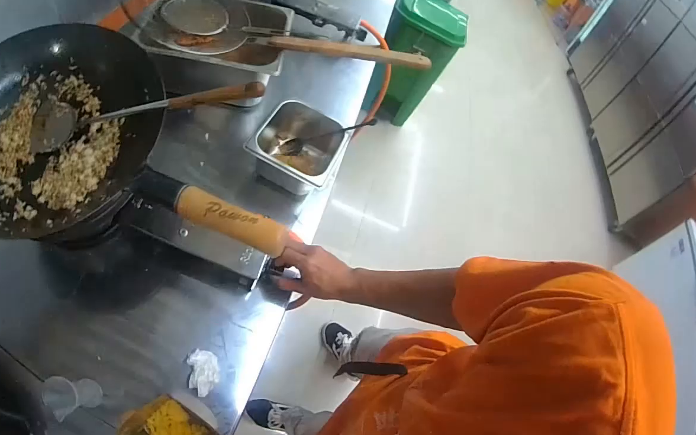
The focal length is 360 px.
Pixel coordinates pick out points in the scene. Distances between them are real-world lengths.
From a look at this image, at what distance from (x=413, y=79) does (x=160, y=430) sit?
187.9 centimetres

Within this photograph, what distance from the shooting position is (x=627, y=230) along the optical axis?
83.11 inches

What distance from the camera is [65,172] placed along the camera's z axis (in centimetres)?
42.1

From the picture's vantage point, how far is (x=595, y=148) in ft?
9.311

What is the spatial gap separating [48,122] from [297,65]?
66.4 centimetres

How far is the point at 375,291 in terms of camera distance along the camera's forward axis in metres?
0.520

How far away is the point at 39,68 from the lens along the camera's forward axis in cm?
41.1

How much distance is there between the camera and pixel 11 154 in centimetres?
37.7

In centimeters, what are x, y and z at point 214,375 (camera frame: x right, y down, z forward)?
(-19.2, 24.7, 48.8)

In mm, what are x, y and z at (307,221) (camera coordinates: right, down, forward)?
(-77, 8, 699)

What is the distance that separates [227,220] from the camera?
1.189ft

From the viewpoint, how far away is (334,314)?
1447 millimetres

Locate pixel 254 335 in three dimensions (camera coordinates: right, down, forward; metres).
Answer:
(-0.154, 0.207, 0.591)

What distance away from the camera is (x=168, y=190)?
0.405m
